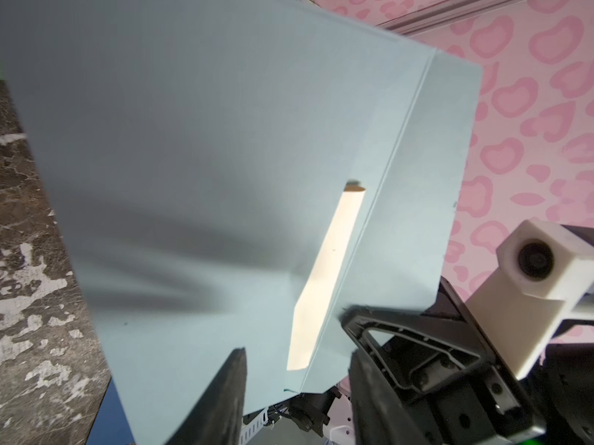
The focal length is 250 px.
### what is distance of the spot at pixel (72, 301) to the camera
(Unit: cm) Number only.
27.4

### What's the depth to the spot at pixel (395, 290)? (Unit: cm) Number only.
13.8

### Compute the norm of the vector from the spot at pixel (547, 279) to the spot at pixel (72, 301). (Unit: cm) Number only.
40.5

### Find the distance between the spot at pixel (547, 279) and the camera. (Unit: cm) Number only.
12.5

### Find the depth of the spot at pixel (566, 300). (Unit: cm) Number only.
12.2

